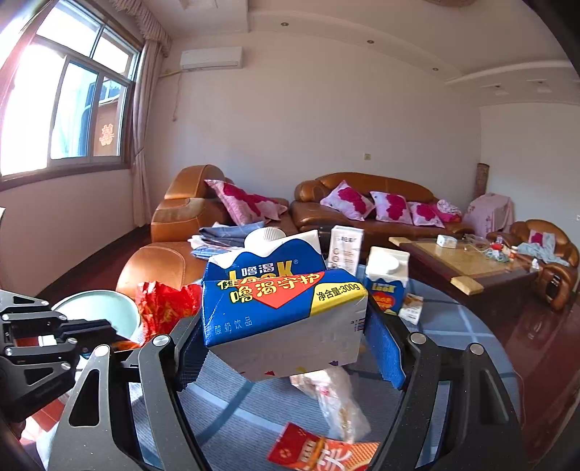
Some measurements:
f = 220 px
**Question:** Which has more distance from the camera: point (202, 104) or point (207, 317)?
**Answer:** Farther: point (202, 104)

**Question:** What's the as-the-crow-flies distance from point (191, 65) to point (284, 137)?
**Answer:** It's about 1.59 m.

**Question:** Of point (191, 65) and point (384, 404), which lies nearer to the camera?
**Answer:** Point (384, 404) is closest.

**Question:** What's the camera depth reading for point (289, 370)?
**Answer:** The camera is 0.10 m from point (289, 370).

